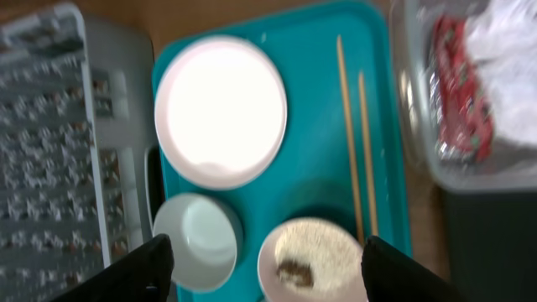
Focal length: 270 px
How far must the end effector move forward until its tips are level with the white bowl at (x=221, y=107) (cm)? Return JSON.
Answer: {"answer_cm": 27.2}
how much sideways and how much vertical for the gripper to target the wooden chopstick at (x=340, y=42)
Answer in cm. Return JSON. Count right and up as positive.
Answer: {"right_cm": 8.1, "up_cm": 5.5}
Left of the end effector or right of it, where's the white bowl at (x=221, y=107)? Return JSON.
Answer: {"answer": "left"}
Along the approach vector, what's the offset from the TCP to the wooden chopstick at (x=340, y=42) (cm)? Return JSON.
Answer: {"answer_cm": 25.5}
